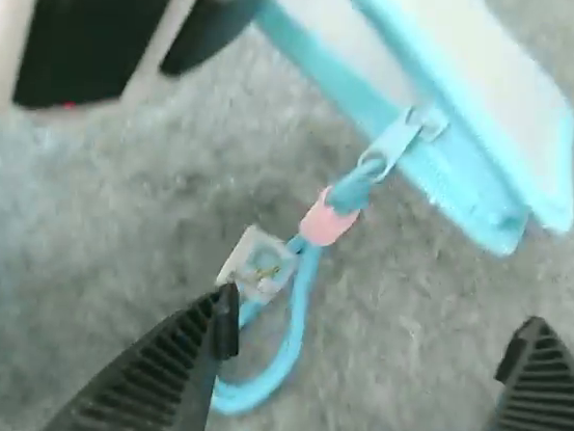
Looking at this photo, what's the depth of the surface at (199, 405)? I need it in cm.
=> That's 10.1 cm.
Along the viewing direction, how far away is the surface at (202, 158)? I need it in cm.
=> Looks like 24.2 cm.
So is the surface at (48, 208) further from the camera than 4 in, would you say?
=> Yes.
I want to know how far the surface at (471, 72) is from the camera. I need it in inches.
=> That's 5.6 in.
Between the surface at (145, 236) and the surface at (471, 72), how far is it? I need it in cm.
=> Approximately 15.6 cm.
